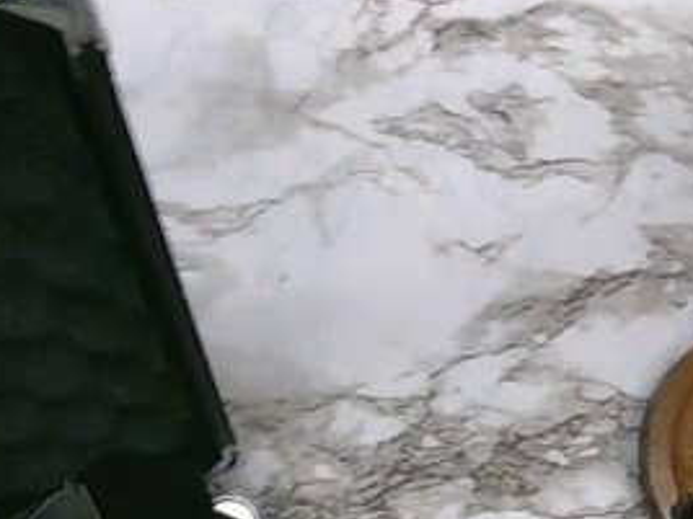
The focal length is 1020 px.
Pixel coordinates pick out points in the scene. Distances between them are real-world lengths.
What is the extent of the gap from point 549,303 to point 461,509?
9.0 cm

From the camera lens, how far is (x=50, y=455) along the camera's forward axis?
1.010 ft

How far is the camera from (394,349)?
15.31 inches

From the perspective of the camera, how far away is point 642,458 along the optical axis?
37.4cm

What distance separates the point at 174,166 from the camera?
0.41 metres

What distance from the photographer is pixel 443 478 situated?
0.37 metres

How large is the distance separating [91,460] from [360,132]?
0.17 metres

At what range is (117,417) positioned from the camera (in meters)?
0.30

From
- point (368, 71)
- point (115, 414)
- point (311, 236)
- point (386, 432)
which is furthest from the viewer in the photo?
point (368, 71)

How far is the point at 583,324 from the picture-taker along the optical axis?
1.303 ft

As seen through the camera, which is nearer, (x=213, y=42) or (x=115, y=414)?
(x=115, y=414)

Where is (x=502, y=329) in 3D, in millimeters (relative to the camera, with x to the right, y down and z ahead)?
(62, 28, 394)

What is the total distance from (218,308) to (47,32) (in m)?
0.23

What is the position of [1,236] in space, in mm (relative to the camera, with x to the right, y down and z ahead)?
(-73, -4, 223)

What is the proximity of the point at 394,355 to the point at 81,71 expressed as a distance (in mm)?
229

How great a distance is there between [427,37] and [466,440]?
0.17 meters

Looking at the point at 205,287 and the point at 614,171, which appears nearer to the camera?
the point at 205,287

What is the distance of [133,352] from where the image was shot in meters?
0.28

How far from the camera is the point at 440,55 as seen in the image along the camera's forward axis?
43.5 centimetres

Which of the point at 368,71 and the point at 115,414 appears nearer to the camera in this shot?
the point at 115,414

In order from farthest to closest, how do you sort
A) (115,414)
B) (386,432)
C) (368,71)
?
(368,71)
(386,432)
(115,414)

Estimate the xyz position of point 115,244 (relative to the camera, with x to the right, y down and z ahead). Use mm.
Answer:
(-51, -3, 234)

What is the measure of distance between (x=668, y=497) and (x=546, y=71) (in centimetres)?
18.6
